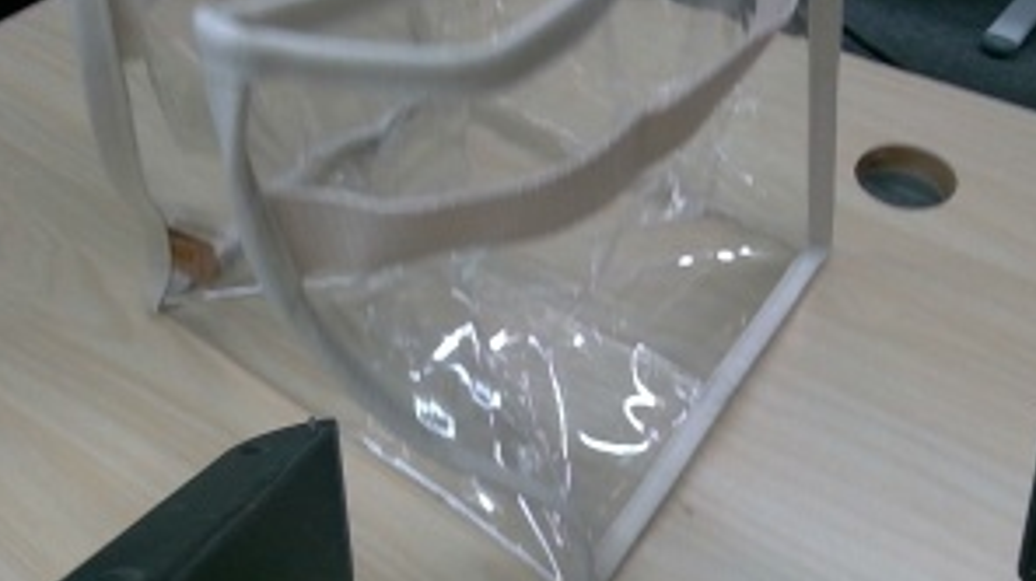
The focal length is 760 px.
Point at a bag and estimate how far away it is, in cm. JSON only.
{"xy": [540, 302], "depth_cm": 33.9}
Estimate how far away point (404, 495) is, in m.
0.290
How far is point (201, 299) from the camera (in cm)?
34.9
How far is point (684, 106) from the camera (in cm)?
23.3
